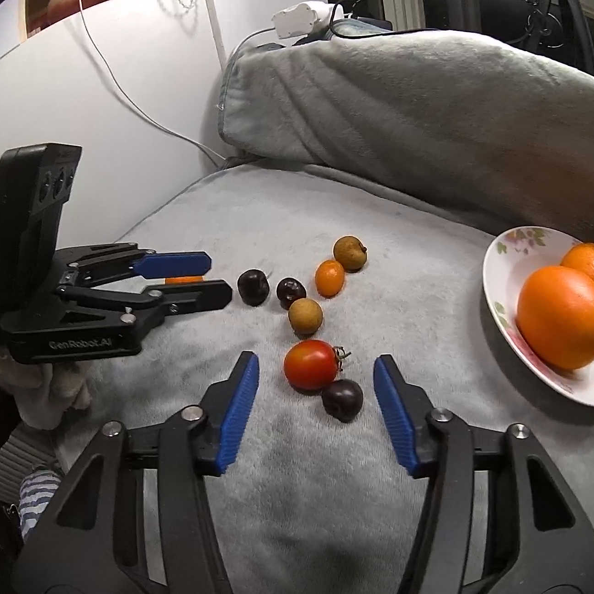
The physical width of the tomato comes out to three centimetres.
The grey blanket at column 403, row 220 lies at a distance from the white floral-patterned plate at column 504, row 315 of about fifteen centimetres.
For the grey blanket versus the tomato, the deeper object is the grey blanket.
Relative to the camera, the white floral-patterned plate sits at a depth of sixteen centimetres.
